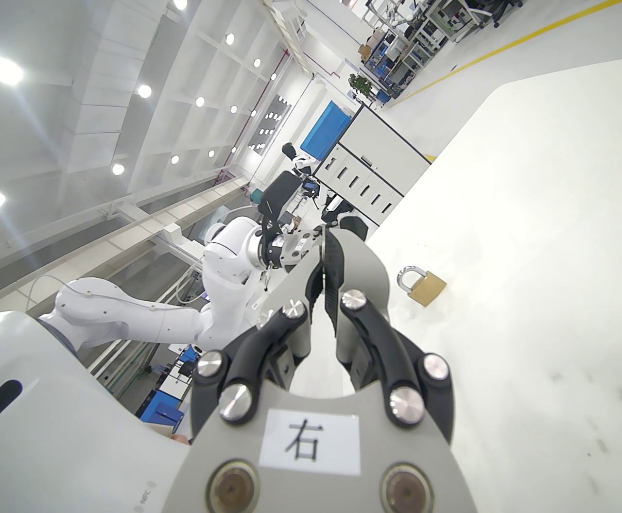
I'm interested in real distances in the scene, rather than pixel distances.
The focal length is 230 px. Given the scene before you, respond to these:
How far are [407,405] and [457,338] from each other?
0.243 metres

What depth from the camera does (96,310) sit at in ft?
1.591

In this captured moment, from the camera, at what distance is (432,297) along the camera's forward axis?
317mm

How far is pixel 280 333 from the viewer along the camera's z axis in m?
0.090

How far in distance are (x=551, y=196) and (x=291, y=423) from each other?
35.4 centimetres

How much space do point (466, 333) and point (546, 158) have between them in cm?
25.5

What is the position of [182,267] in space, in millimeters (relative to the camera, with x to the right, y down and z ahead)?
(-3307, 685, 6074)

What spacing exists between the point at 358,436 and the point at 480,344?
0.237m

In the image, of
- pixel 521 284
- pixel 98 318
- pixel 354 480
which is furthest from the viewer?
pixel 98 318

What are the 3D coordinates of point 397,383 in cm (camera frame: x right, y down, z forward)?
(2.9, 4.5, 7.2)

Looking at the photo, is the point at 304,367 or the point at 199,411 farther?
the point at 304,367

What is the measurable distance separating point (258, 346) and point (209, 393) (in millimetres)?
22

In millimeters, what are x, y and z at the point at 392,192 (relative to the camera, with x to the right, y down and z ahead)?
(781, -458, 2108)

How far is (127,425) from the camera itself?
0.332m

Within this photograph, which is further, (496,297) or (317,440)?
(496,297)

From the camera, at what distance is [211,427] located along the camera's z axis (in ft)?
0.210

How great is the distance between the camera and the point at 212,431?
63mm

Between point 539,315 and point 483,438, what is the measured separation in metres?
0.118

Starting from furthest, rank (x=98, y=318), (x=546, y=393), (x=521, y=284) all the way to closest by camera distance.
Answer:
(x=98, y=318), (x=521, y=284), (x=546, y=393)

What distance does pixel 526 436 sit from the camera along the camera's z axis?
0.489 feet

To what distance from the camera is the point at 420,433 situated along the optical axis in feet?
0.199

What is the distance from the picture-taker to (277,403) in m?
0.070

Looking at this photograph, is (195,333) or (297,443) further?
(195,333)
